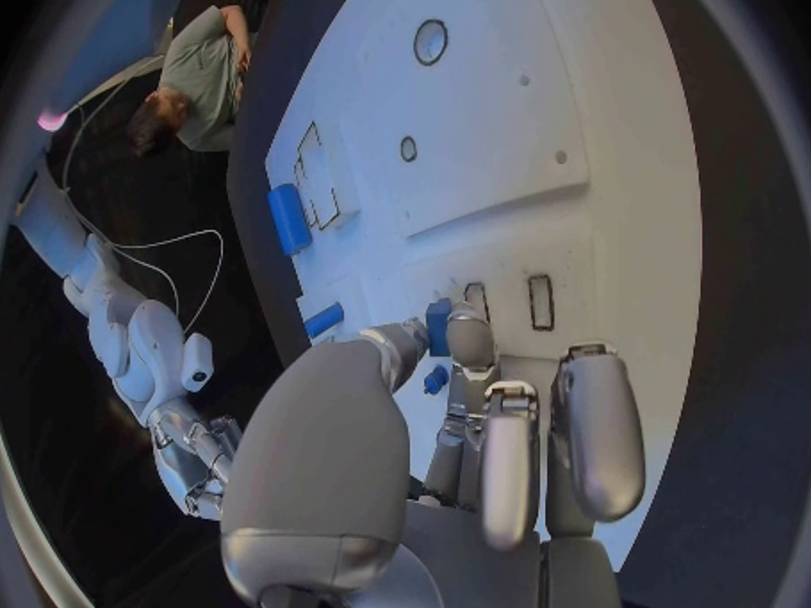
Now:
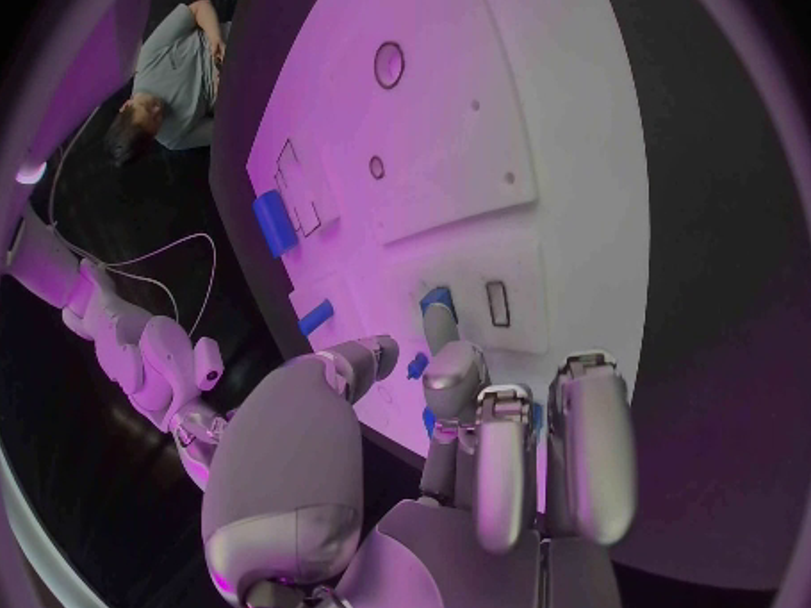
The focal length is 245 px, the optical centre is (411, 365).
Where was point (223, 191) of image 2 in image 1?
[239, 190]
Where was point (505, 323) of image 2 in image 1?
[547, 326]
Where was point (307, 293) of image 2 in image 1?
[316, 296]
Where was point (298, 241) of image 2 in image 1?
[312, 239]
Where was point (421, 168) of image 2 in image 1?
[460, 147]
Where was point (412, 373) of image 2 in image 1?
[429, 387]
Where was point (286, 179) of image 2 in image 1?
[305, 168]
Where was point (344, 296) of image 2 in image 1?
[357, 299]
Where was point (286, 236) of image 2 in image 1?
[299, 232]
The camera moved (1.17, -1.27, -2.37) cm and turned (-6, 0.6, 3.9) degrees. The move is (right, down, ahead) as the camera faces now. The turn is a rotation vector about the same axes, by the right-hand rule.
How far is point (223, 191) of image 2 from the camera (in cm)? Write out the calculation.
Match in image 1: (239, 190)
Lens distortion: too large to triangulate
Estimated depth ~ 36.7 cm
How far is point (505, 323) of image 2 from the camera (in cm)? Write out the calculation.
Match in image 1: (547, 326)
Lens distortion: too large to triangulate
Estimated depth ~ 13.4 cm
